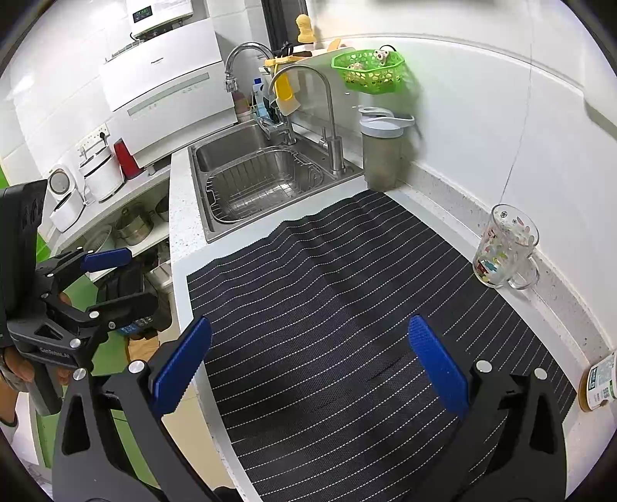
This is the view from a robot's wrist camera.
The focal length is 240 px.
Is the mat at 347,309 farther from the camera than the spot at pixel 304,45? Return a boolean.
False
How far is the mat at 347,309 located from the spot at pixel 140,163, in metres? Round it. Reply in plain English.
distance from the mat at 347,309 to the spot at pixel 140,163 is roughly 1.15 metres
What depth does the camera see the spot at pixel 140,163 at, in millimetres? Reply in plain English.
The z-distance from the camera to the spot at pixel 140,163 is 878 millimetres.
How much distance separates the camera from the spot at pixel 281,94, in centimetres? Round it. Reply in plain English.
The spot at pixel 281,94 sits 45 centimetres from the camera.
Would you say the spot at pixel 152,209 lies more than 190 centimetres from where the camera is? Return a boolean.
False
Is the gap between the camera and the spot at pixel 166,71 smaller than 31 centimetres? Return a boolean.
False
